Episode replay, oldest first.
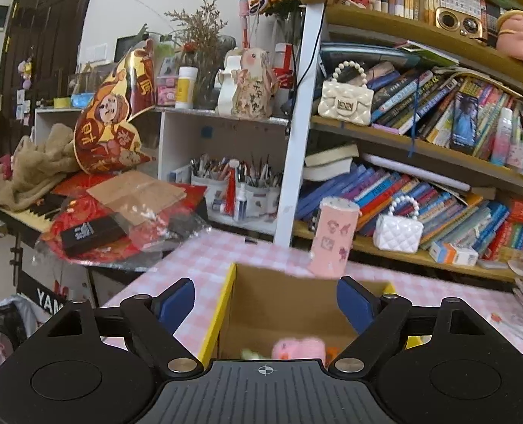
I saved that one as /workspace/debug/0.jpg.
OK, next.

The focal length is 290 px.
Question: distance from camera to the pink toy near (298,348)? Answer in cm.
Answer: around 34 centimetres

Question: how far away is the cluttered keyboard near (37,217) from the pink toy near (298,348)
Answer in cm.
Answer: around 77 centimetres

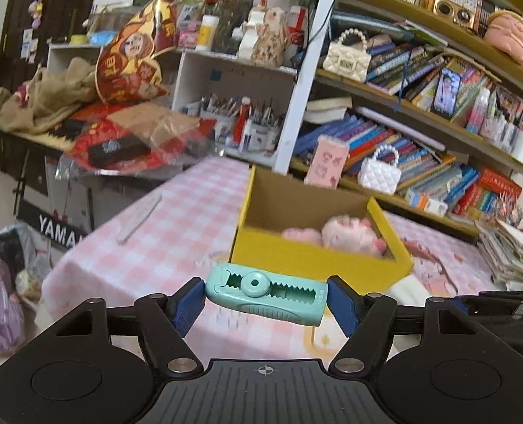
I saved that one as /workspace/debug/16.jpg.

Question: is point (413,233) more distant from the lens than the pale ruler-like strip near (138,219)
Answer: yes

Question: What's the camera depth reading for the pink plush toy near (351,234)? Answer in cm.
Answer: around 42 centimetres

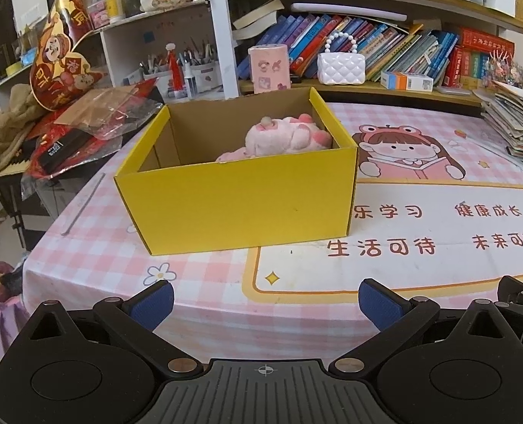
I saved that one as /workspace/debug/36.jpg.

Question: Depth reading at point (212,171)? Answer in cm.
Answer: around 26 centimetres

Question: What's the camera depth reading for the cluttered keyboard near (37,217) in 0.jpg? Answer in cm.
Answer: around 63 centimetres

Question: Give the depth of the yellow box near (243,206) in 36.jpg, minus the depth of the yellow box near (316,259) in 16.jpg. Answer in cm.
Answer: -5 centimetres

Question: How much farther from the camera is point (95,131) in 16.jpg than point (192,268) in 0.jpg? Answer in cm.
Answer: 13 centimetres

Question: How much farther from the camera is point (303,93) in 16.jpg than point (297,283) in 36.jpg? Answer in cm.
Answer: 45 centimetres

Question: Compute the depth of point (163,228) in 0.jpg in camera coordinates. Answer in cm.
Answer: around 62 centimetres

